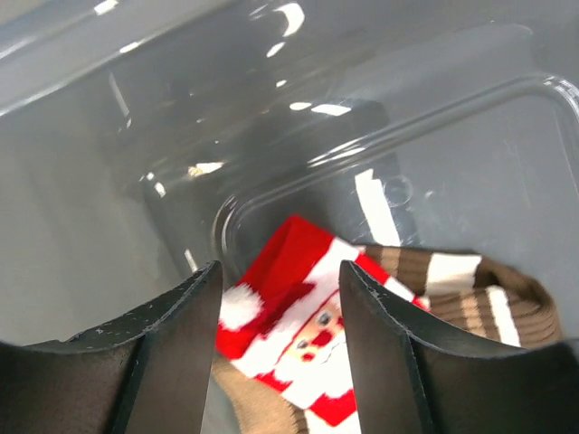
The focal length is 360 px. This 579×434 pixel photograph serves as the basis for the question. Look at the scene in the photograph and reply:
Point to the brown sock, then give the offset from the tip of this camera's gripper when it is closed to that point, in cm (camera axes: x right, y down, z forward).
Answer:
(462,279), offset (8.7, 0.9, 2.0)

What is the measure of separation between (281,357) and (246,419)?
47 mm

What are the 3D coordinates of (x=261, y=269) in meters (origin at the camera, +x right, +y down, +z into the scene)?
(-0.013, 0.023, 0.165)

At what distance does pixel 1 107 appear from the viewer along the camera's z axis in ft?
0.56

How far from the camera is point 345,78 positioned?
163 millimetres

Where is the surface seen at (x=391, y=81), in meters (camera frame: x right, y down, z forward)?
(0.047, -0.064, 0.163)

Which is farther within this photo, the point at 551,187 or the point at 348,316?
the point at 551,187

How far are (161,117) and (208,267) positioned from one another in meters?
0.08

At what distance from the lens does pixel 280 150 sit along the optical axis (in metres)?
0.17

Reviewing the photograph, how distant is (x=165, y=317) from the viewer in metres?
0.09

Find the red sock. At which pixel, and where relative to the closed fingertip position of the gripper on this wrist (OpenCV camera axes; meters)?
(308, 334), offset (0.012, 0.032, 0.011)

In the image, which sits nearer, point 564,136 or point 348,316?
point 348,316

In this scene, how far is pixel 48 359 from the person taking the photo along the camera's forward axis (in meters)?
0.04

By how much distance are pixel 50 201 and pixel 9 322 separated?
0.07m

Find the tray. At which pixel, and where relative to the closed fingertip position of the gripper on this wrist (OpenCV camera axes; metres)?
[380,148], offset (0.047, -0.054, 0.019)

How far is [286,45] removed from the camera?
0.528 ft

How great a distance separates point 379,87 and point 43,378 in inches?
6.36

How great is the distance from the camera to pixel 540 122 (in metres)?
0.16

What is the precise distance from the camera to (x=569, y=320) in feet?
0.59
